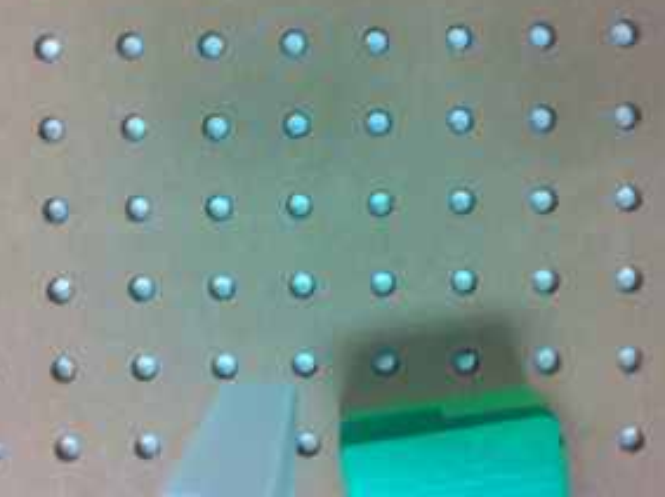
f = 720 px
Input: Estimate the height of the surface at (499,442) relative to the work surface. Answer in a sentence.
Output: The surface at (499,442) is 3.0 centimetres above the work surface.
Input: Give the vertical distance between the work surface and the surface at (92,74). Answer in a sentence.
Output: Measured up from the work surface, the surface at (92,74) is at 0.0 centimetres.
